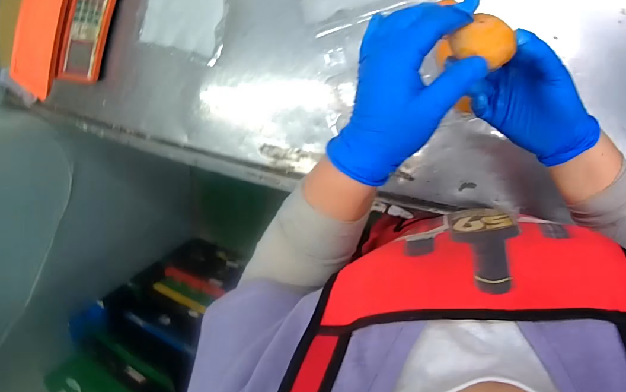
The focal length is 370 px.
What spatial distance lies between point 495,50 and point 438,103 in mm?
63

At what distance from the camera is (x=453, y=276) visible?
0.743 feet

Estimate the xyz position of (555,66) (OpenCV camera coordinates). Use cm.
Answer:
(19.4, -10.3, 23.4)

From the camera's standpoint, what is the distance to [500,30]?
231 millimetres

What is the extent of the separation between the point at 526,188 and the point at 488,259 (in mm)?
302

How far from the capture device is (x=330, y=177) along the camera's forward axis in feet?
0.948

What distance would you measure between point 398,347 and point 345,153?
14.4cm

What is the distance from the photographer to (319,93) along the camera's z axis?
50.9 centimetres

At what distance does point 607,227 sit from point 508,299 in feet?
0.590

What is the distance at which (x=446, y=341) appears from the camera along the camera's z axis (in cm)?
19.9

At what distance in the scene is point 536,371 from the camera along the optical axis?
161 millimetres

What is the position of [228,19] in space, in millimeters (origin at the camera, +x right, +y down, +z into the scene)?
(-143, -265, 513)

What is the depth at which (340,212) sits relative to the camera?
0.978 feet

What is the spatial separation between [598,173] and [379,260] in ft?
0.698

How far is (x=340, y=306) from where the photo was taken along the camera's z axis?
0.794 feet

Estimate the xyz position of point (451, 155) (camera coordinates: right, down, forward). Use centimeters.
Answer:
(19.1, -5.5, 48.1)

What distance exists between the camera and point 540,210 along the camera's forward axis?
46.4 centimetres

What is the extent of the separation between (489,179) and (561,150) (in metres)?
0.211
